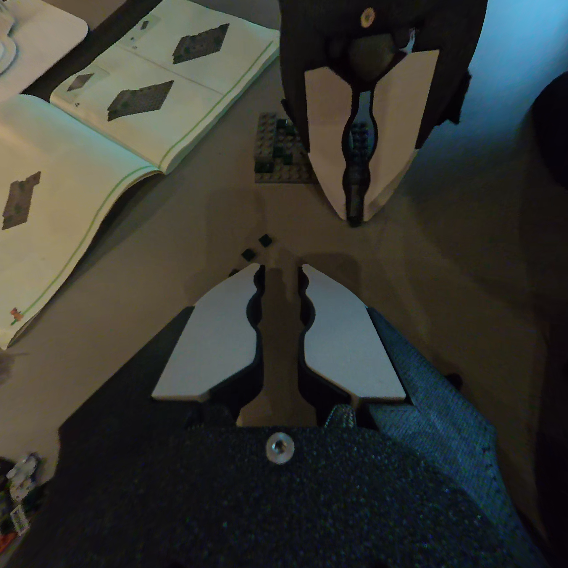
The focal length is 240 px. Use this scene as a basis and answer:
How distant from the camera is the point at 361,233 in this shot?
7.40 inches

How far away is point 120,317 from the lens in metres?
0.19

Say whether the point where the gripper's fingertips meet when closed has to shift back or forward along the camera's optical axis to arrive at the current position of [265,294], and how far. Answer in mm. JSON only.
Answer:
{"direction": "forward", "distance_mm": 38}

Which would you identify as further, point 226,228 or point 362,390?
point 226,228

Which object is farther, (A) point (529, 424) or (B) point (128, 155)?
(B) point (128, 155)

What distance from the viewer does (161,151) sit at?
0.725 feet

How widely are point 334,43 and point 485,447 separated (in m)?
0.23

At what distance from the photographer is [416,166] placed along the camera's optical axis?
199 millimetres

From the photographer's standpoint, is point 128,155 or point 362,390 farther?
point 128,155

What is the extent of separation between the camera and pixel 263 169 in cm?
20.6

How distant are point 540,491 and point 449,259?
0.469 ft

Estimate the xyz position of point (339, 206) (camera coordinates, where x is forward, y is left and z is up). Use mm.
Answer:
(175, -41, 57)

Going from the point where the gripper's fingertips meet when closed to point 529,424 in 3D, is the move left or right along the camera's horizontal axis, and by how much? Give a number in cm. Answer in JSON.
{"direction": "right", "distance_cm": 14.9}

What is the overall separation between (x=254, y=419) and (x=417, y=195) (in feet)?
0.68

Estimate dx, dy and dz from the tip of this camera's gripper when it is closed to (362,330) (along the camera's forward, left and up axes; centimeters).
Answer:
(-6.0, -2.9, -2.6)

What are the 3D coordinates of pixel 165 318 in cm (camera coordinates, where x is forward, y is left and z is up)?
(18.4, 9.1, -2.7)

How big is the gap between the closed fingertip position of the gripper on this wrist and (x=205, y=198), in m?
0.12

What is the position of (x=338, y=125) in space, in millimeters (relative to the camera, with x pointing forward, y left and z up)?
(142, -32, 94)

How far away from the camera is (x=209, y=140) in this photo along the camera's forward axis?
0.746 feet

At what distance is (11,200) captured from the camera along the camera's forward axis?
0.710 feet

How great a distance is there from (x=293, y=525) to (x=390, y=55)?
20.2 centimetres

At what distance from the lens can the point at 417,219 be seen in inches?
7.35

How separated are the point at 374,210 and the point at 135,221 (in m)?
0.20

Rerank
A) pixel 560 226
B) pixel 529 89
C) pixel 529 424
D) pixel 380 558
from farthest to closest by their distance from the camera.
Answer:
pixel 529 89
pixel 560 226
pixel 529 424
pixel 380 558

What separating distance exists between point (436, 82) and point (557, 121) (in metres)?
0.15

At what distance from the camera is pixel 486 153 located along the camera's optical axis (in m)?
0.20

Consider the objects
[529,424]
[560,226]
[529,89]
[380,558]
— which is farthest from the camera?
[529,89]
